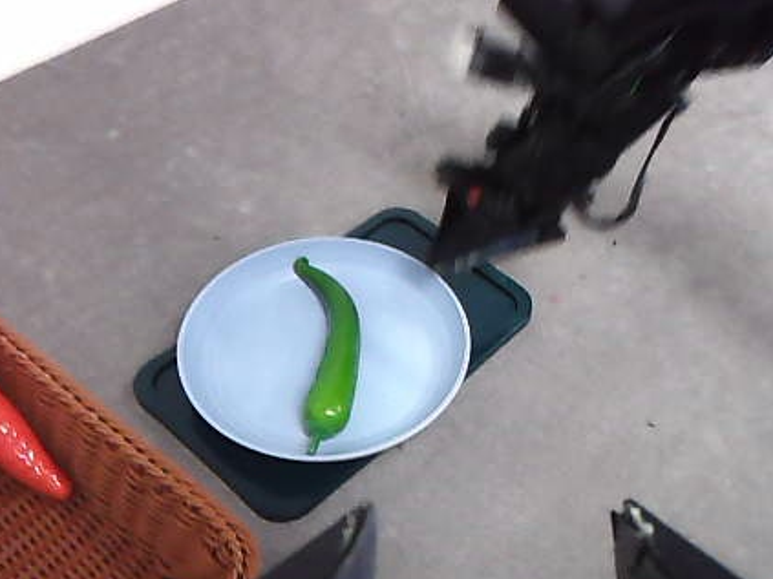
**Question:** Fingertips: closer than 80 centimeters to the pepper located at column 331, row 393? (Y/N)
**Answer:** Y

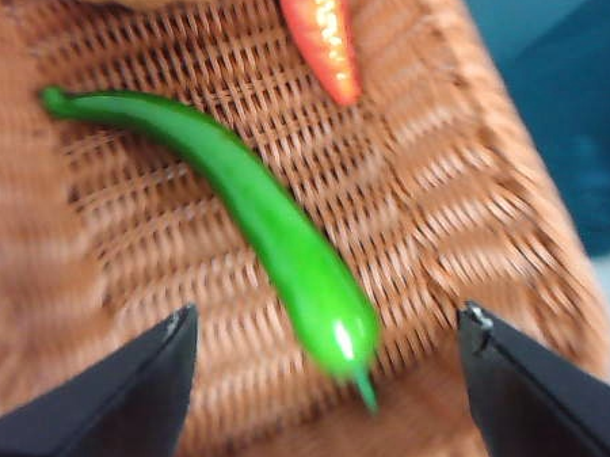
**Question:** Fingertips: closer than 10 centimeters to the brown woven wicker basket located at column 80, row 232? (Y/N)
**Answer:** N

